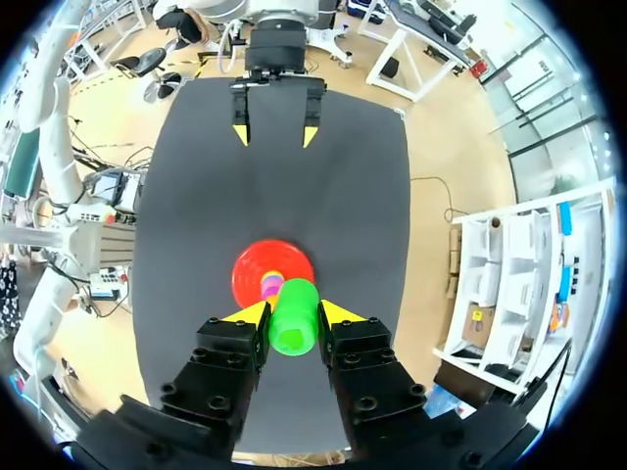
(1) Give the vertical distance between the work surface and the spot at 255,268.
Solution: approximately 2.3 centimeters
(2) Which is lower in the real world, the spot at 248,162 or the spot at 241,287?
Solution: the spot at 248,162
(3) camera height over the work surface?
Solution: approximately 43.8 centimeters
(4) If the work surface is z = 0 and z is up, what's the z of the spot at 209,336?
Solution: approximately 35.7 centimeters
